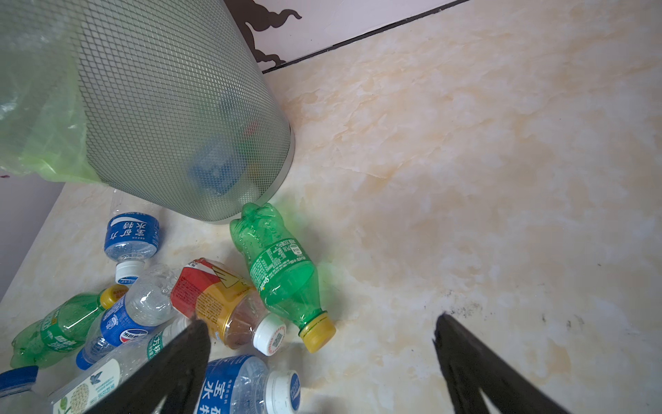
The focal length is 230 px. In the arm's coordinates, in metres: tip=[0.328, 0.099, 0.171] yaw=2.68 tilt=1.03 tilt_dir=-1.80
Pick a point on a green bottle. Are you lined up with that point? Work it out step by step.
Green bottle: at (283, 270)
Spot straight below the gripper: (377, 334)
Gap right in the image ~ -0.072 m
Gap up in the image ~ 0.049 m
Image right, in the arm's axes = (cos(yaw), sin(yaw)) = (cos(2.68), sin(2.68)) = (-0.895, 0.445)
Image up, in the arm's axes = (-sin(yaw), cos(yaw)) = (-0.445, -0.895)
Move = gap right * image right + gap up * image up = -0.072 * (-0.895, 0.445) + 0.049 * (-0.445, -0.895) = (0.043, -0.076) m
Target = tip + move = (0.328, 0.099) + (0.043, -0.076) = (0.371, 0.023) m
Distance to move = sqrt(0.043**2 + (-0.076)**2) = 0.087 m
Lined up (within 0.02 m)? 0.087 >= 0.02, so no
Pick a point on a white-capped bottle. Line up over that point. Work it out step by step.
White-capped bottle: at (132, 232)
Spot straight below the gripper: (377, 334)
Gap right in the image ~ -0.327 m
Gap up in the image ~ 0.123 m
Image right, in the arm's axes = (cos(yaw), sin(yaw)) = (cos(2.68), sin(2.68)) = (-0.895, 0.445)
Image up, in the arm's axes = (-sin(yaw), cos(yaw)) = (-0.445, -0.895)
Move = gap right * image right + gap up * image up = -0.327 * (-0.895, 0.445) + 0.123 * (-0.445, -0.895) = (0.238, -0.256) m
Target = tip + move = (0.328, 0.099) + (0.238, -0.256) = (0.566, -0.157) m
Distance to move = sqrt(0.238**2 + (-0.256)**2) = 0.350 m
Lined up already (within 0.02 m)? 0.350 >= 0.02, so no
